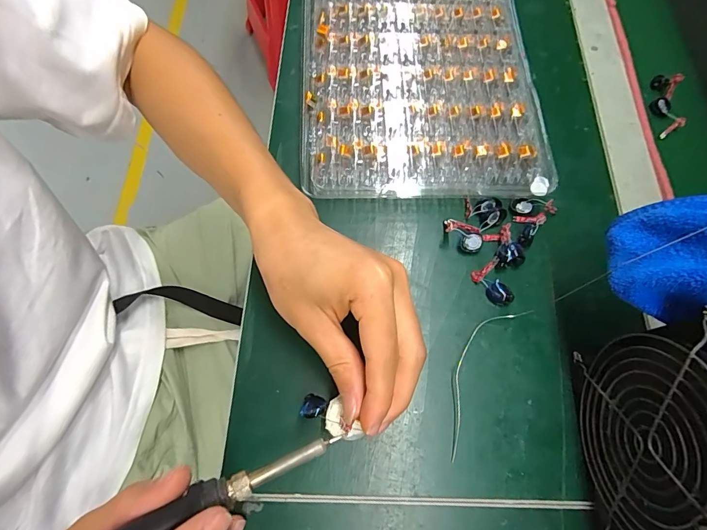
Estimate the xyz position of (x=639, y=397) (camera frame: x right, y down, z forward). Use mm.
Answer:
(156, 72, 201)

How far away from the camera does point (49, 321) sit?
0.324 meters

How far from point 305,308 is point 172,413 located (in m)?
0.293

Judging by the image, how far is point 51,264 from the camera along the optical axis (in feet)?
1.034

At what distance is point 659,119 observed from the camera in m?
0.371

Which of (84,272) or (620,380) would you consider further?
(84,272)

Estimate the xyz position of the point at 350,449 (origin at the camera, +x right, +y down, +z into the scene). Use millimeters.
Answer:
(-2, 120, 244)

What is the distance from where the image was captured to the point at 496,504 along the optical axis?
0.233 m

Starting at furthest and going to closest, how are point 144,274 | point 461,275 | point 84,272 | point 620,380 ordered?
point 144,274, point 84,272, point 461,275, point 620,380

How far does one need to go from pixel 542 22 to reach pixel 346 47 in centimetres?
22.5

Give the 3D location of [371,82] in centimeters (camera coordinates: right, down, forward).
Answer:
(1.6, -15.8, 33.2)

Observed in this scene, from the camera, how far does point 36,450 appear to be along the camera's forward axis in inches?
13.52

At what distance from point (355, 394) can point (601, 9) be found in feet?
1.580

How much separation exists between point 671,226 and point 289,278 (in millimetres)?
212

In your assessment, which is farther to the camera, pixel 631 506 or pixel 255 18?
pixel 255 18

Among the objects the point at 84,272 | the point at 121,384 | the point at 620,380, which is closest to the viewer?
the point at 620,380

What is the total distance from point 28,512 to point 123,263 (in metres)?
0.256

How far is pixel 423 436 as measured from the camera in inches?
9.75

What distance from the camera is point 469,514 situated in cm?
23.1

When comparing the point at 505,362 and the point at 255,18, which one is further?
the point at 255,18

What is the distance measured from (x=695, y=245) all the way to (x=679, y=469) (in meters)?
0.110

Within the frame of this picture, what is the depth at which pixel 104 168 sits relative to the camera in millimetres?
798

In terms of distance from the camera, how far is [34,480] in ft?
1.166
